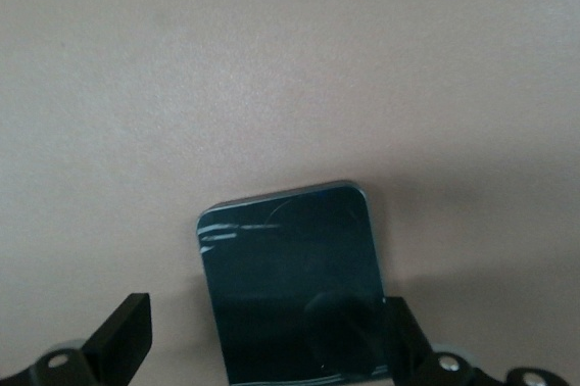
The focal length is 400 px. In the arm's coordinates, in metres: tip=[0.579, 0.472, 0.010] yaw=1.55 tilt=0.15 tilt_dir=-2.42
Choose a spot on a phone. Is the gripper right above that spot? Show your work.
Phone: at (292, 273)
Spot straight below the gripper: (270, 305)
Error right in the picture: about 0.010 m
Error up in the picture: about 0.014 m
Picture right, in the arm's axes = (cos(yaw), sin(yaw)) = (cos(1.55), sin(1.55)) = (0.021, 1.000)
Picture up, in the arm's axes = (-sin(yaw), cos(yaw)) = (-1.000, 0.021)
Move = error right * picture right + error up * picture up = 0.010 * (0.021, 1.000) + 0.014 * (-1.000, 0.021) = (-0.014, 0.010) m
New position = tip + move = (0.579, 0.472) + (-0.014, 0.010) = (0.565, 0.482) m
Distance to move = sqrt((-0.014)^2 + 0.010^2) = 0.017 m
Lined up (within 0.02 m)? 0.017 < 0.02, so yes
